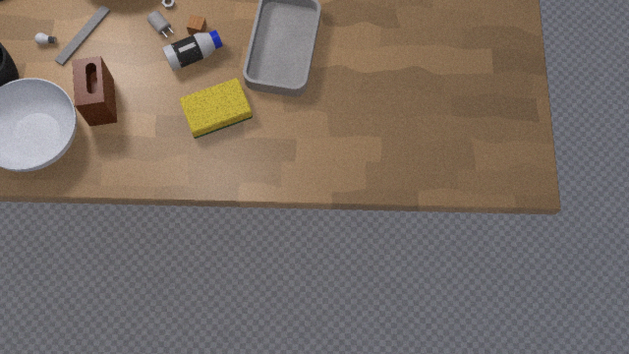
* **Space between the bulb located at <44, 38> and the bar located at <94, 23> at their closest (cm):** 1.7cm
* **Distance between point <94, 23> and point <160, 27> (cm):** 11.8cm
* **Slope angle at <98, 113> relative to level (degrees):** 90°
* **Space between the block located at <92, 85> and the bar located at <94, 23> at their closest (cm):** 5.3cm
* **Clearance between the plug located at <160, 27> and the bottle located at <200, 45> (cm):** 2.4cm
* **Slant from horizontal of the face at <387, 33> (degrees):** 0°
